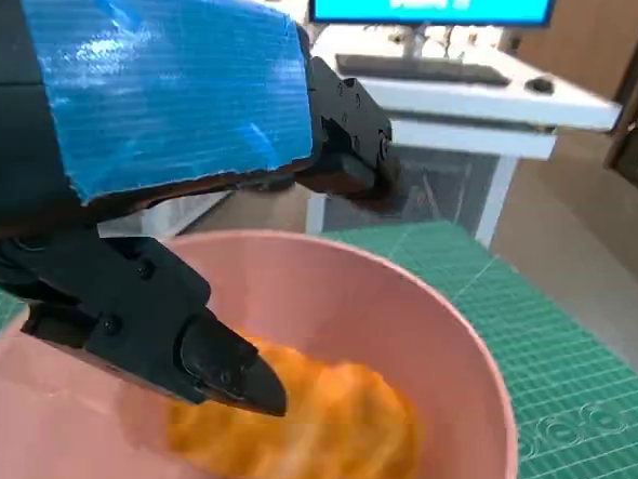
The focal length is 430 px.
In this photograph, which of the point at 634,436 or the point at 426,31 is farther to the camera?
the point at 426,31

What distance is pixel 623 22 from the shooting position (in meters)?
2.85

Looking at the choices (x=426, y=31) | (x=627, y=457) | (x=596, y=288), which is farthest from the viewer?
(x=596, y=288)

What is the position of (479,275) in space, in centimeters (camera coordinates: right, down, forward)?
(14.9, 3.3, 39.5)

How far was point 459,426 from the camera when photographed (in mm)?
175

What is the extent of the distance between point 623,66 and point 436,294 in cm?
356.1

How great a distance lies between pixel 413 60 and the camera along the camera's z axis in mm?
1044

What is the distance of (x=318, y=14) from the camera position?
98.1 centimetres

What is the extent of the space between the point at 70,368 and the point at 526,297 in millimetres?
346

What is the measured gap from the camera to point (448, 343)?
0.20 meters

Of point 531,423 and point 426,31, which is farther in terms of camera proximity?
point 426,31

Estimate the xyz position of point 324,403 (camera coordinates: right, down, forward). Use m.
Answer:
(0.003, 0.072, 0.186)

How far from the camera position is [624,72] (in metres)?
2.88

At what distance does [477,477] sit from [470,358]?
47mm

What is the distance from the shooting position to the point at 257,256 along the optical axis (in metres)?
0.25

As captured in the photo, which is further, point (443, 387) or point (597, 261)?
point (597, 261)

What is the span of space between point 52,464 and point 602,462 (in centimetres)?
27.4

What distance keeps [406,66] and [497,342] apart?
32.31 inches

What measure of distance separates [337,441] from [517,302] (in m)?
0.25

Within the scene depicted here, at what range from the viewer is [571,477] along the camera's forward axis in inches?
9.04

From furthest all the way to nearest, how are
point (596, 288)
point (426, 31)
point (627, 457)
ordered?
point (596, 288) → point (426, 31) → point (627, 457)

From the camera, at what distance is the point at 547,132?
3.147 ft

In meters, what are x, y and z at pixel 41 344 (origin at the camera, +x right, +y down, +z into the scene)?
(-0.108, 0.041, 0.162)
